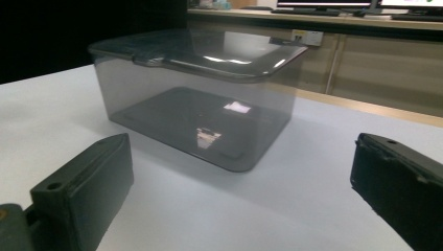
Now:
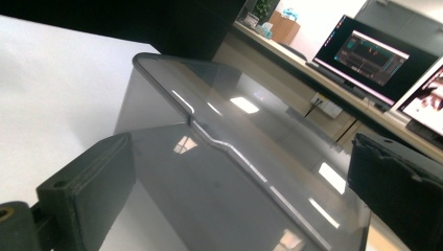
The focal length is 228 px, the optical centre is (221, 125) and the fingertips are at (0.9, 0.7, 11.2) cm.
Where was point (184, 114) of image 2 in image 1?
[129, 58]
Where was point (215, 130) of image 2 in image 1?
[150, 54]
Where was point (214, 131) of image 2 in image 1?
[150, 55]
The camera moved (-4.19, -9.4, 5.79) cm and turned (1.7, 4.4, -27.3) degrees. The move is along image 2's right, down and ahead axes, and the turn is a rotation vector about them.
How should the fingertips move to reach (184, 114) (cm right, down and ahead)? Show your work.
Match in image 1: (129, 58)
Lens distortion: small
With the camera's turn undone = (129, 58) rotated by (-1.7, -4.4, 27.3) degrees = (151, 24)
Disparity in y = 24 - 114 = -90 px
Pixels from centre = 24 - 125 = -101 px
Depth = (focal length * move down - pixels from centre * move ahead) / disparity = (228 * (-9.4) - (-101) * 5.79) / (-90) = (-2143.2 - (-584.79)) / (-90) = -1558.41 / (-90) = 17.3 cm
Right of the camera = (x - centre x) * depth / focal length = (184 - 221) * 17.3 / 228 = -2.8 cm
Down from the camera = (y - centre y) * depth / focal length = (114 - 125) * 17.3 / 228 = -0.8 cm
Offset = (right, down, depth) - fingertips = (-2.8, -0.8, 17.3) - (0.9, 0.7, 11.2) = (-3.7, -1.5, 6.1) cm
Between the fingers? no
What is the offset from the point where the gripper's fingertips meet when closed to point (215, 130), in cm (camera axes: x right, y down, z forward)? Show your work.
Match in image 1: (150, 54)
Lens distortion: small
With the camera's turn undone = (150, 54) rotated by (-1.7, -4.4, 27.3) degrees = (172, 31)
Disparity in y = 31 - 130 = -99 px
Pixels from centre = 31 - 125 = -94 px
Depth = (focal length * move down - pixels from centre * move ahead) / disparity = (228 * (-9.4) - (-94) * 5.79) / (-99) = (-2143.2 - (-544.26)) / (-99) = -1598.94 / (-99) = 16.2 cm
Right of the camera = (x - centre x) * depth / focal length = (215 - 221) * 16.2 / 228 = -0.4 cm
Down from the camera = (y - centre y) * depth / focal length = (130 - 125) * 16.2 / 228 = 0.4 cm
Offset = (right, down, depth) - fingertips = (-0.4, 0.4, 16.2) - (0.9, 0.7, 11.2) = (-1.3, -0.3, 5.0) cm
Between the fingers? no
